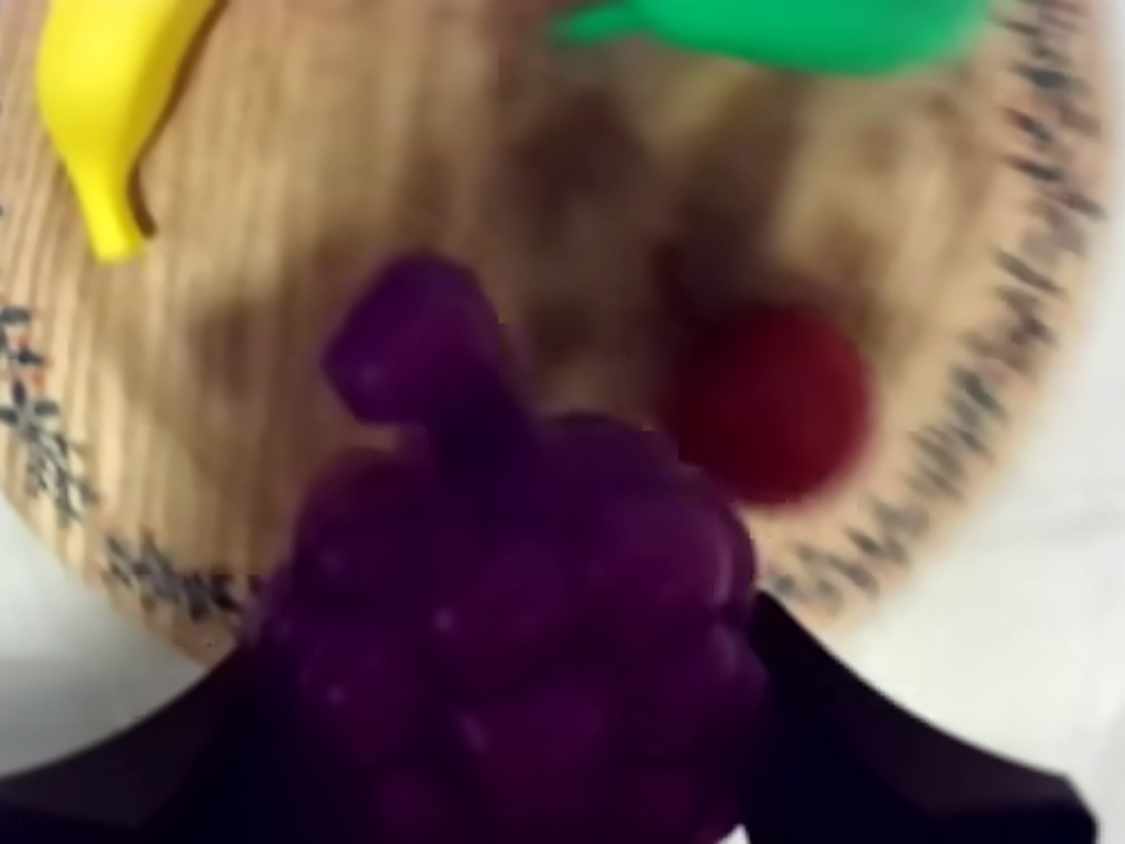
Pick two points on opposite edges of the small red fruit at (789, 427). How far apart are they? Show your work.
Actual size: about 3.9 cm
Opposite edges: (716, 331), (832, 483)
Apparent size = sqrt((832 - 716)^2 + (483 - 331)^2) = 191 px
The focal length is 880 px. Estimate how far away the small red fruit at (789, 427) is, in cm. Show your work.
Depth = focal length * actual size / apparent size = 880 * 3.9 / 191 = 18.0 cm
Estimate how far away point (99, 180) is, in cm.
16.3
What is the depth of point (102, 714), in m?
0.23
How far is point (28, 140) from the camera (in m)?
0.17
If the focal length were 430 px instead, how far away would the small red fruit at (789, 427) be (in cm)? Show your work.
Depth = focal length * actual size / apparent size = 430 * 3.9 / 191 = 8.8 cm
